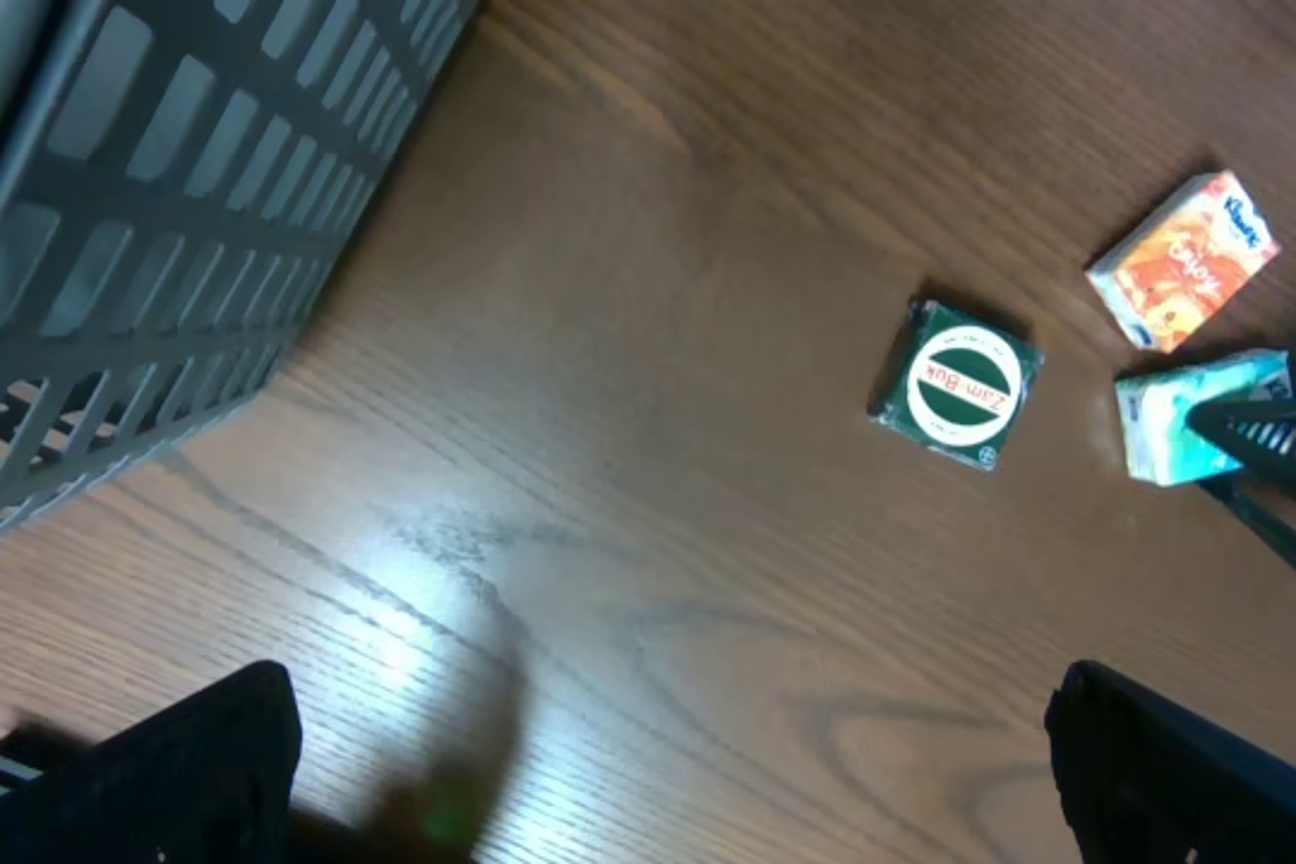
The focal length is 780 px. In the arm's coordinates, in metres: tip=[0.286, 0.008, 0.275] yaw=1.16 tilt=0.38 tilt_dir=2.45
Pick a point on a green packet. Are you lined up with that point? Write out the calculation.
Green packet: pixel (954, 392)
Going straight down, the gripper lands at: (600, 449)
Error right in the picture: about 0.162 m
Error up in the picture: about 0.030 m
Picture right, in the arm's axes = (cos(yaw), sin(yaw)) = (cos(1.16), sin(1.16)) = (0.399, 0.917)
Picture up, in the arm's axes = (-sin(yaw), cos(yaw)) = (-0.917, 0.399)
Move = error right * picture right + error up * picture up = 0.162 * (0.399, 0.917) + 0.030 * (-0.917, 0.399) = (0.037, 0.161) m
Goal = tip + move = (0.286, 0.008) + (0.037, 0.161) = (0.323, 0.169) m
Distance to move = sqrt(0.037^2 + 0.161^2) = 0.165 m
Lined up (within 0.02 m)? 0.165 >= 0.02, so no
